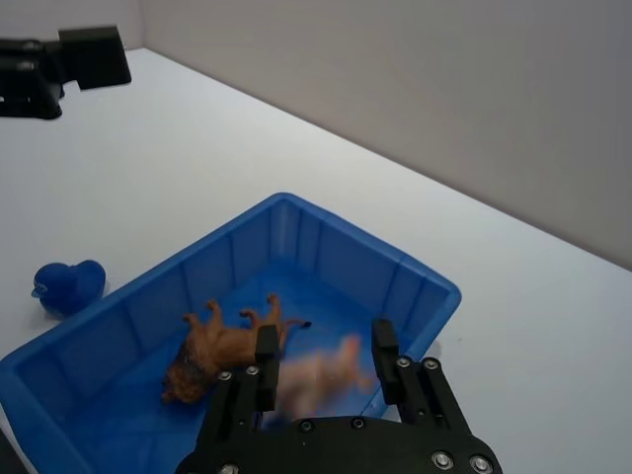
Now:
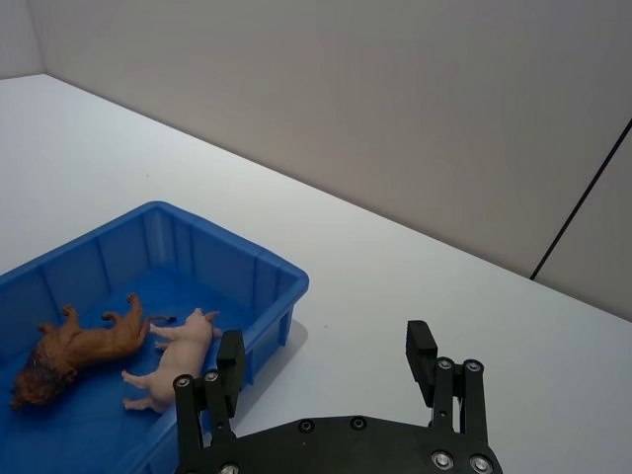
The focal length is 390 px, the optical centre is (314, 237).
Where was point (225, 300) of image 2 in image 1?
[351, 302]
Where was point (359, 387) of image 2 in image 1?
[506, 415]
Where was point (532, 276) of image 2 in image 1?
out of view
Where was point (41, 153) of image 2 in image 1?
[152, 132]
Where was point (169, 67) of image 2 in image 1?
[274, 42]
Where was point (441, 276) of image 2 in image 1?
[583, 289]
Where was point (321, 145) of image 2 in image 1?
[441, 132]
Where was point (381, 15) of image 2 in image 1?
out of view
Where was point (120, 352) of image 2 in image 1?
hidden
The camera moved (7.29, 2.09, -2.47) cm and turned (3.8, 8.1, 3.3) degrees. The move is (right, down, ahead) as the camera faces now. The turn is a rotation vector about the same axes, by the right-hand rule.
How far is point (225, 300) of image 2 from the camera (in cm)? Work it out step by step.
In image 1: (351, 302)
Lens distortion: small
Without the rotation = (351, 302) rotated by (-3.8, -8.1, -3.3) degrees = (300, 328)
Shift in x = 300 - 225 = 75 px
Pixels from centre = 300 - 314 = -14 px
Depth = (focal length · move right - pixels from centre · move ahead) / shift = (390 · 7.29 - (-14) · (-2.47)) / 75 = (2843.1 - 34.58) / 75 = 2808.52 / 75 = 37.4 cm
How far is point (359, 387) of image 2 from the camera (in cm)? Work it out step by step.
In image 1: (506, 415)
Lens distortion: small
Without the rotation = (506, 415) rotated by (-3.8, -8.1, -3.3) degrees = (456, 426)
Shift in x = 456 - 359 = 97 px
Pixels from centre = 456 - 314 = 142 px
Depth = (focal length · move right - pixels from centre · move ahead) / shift = (390 · 7.29 - 142 · (-2.47)) / 97 = (2843.1 - (-350.74)) / 97 = 3193.84 / 97 = 32.9 cm
